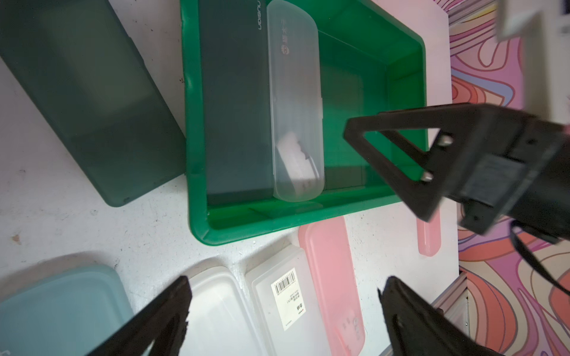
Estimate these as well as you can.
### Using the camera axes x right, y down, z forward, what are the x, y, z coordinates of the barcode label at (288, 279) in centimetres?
(0.3, 11.0, 22.2)

